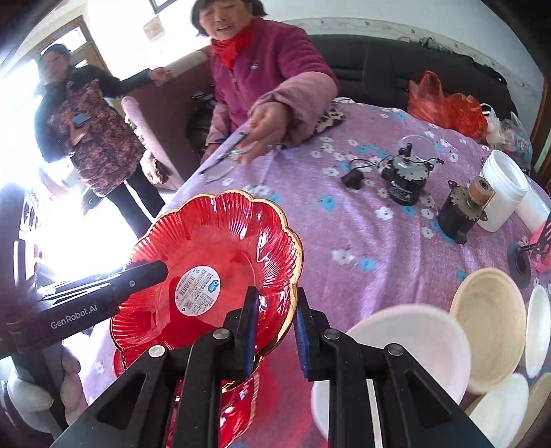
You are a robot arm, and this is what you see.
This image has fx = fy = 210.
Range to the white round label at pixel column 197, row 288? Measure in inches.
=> 6.3 in
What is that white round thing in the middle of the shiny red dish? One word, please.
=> sticker
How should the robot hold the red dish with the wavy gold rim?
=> Grip it gently by the edge and keep it steady so the rim doesn't get cracked or scratched.
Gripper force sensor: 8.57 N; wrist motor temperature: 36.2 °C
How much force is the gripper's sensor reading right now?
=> 8.57 N
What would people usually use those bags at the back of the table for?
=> carrying things
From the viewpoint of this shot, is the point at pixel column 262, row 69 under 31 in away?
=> Yes
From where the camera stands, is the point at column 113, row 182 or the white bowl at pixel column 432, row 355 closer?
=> The white bowl at pixel column 432, row 355
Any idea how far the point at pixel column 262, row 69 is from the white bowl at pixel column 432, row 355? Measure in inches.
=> 29.2 in
